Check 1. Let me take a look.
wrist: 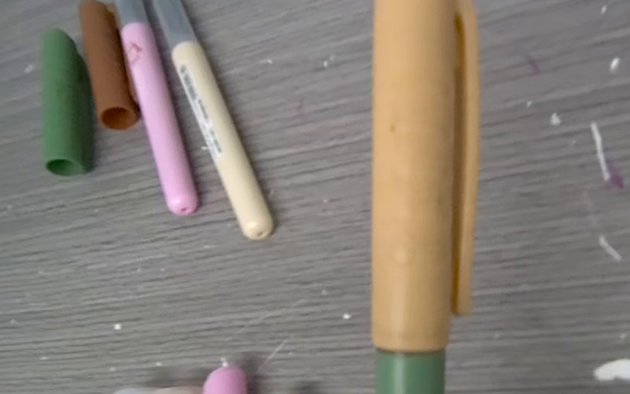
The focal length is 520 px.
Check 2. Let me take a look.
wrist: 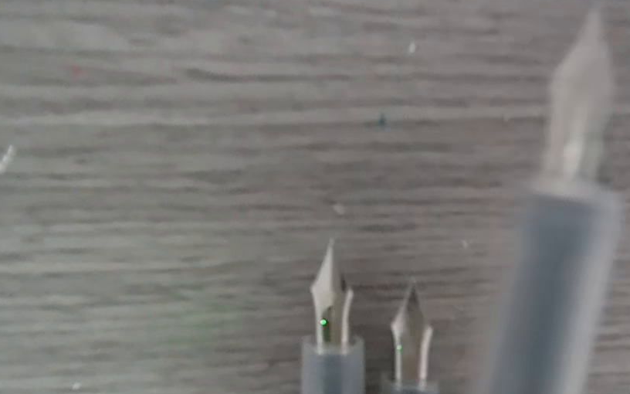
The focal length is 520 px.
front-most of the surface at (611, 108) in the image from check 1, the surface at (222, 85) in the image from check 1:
The surface at (611, 108) in the image from check 1
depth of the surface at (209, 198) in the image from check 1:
7.9 in
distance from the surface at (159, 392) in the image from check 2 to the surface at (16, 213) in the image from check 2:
1.3 in
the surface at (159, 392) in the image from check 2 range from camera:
3.6 in
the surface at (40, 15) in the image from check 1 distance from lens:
11.5 in
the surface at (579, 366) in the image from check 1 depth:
4.7 in
